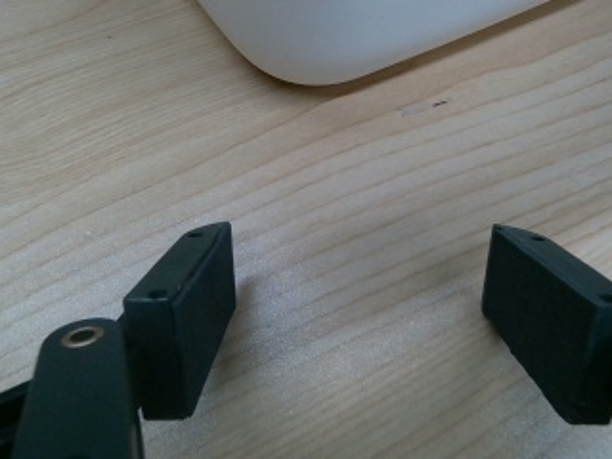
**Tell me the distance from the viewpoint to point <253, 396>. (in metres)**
roughly 0.097 m

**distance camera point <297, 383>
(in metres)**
roughly 0.098 m

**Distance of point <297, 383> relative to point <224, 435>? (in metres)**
roughly 0.019 m

